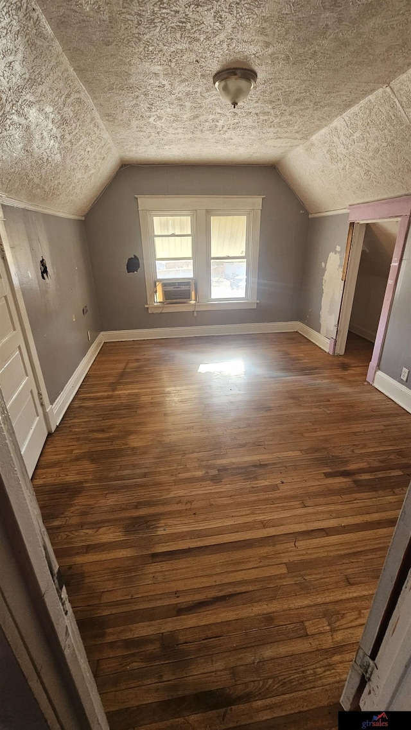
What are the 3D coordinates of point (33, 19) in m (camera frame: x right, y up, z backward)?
(-0.78, 1.57, -1.38)

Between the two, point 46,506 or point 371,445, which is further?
point 371,445

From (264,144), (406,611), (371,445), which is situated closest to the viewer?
(406,611)

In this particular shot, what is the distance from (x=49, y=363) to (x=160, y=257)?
2.71 meters

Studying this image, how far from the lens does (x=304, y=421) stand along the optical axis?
2873mm

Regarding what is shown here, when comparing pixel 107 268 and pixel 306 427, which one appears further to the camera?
pixel 107 268

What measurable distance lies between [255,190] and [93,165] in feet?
8.04

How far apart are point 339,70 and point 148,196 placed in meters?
3.07

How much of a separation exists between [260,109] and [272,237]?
2.45 m

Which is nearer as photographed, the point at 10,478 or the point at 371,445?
the point at 10,478

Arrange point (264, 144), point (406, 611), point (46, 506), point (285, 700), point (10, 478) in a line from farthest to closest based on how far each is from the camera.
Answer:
point (264, 144) > point (46, 506) > point (285, 700) > point (406, 611) > point (10, 478)

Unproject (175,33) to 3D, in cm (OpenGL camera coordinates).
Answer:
(-16, 174, -159)

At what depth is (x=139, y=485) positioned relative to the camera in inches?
85.6

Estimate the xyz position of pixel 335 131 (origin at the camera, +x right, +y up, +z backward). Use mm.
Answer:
(1218, 2190, -2844)

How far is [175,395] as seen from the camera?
336 centimetres

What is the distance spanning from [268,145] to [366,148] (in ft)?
4.06

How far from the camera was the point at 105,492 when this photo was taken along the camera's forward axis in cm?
212

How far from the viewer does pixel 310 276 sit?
4.98 meters

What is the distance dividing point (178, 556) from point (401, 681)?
46.7 inches

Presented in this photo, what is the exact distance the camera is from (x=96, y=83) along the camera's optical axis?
2.05m

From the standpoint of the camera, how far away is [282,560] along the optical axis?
165 centimetres

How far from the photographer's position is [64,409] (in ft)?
10.2

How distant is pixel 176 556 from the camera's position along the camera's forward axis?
169 centimetres
